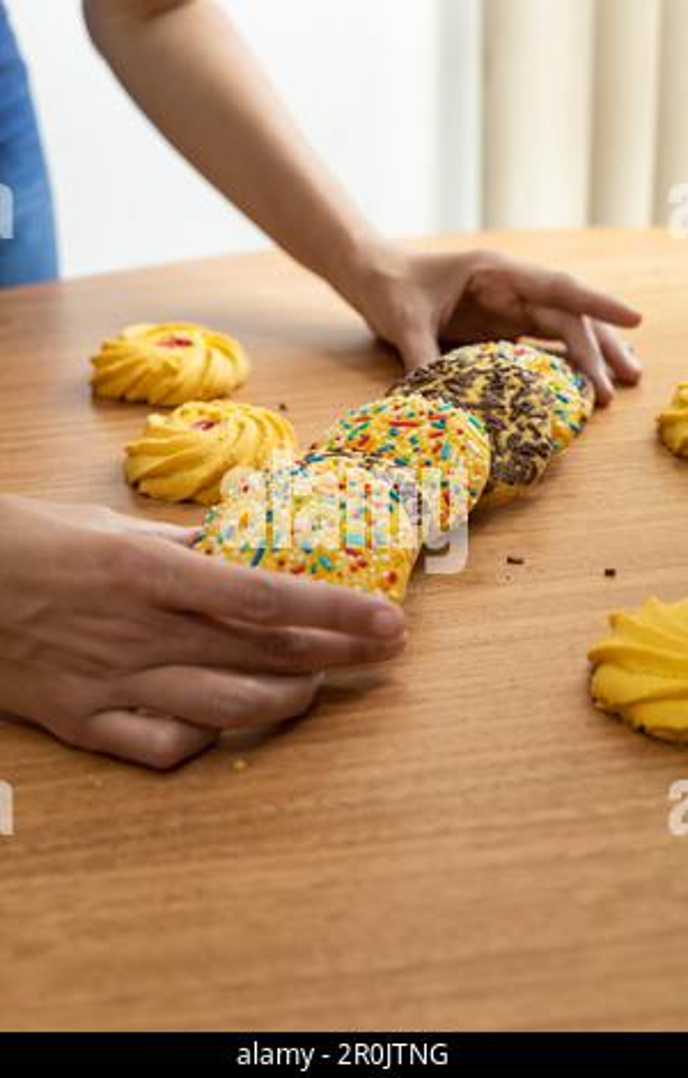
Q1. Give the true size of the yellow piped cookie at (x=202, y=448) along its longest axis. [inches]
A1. 2.6 inches

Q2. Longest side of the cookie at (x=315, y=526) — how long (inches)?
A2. 2.7 inches

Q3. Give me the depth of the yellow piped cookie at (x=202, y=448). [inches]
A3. 33.8 inches

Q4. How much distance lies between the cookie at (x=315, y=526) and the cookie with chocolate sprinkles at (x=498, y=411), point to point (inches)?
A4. 5.3 inches

